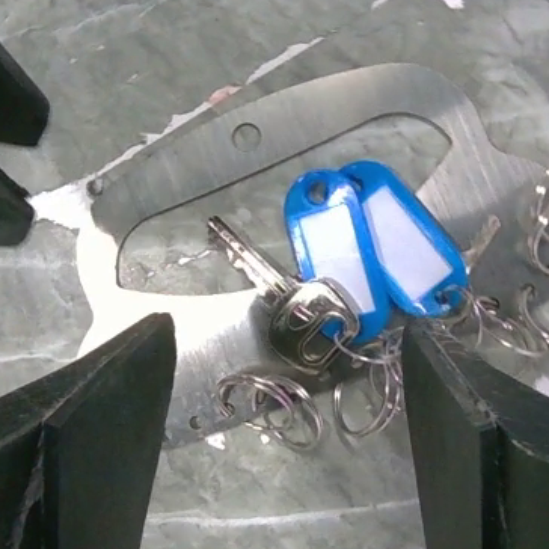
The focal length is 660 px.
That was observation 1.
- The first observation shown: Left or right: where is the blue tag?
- Right
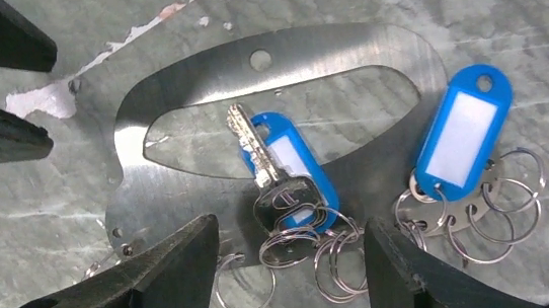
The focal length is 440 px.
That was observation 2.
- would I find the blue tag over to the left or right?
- Right
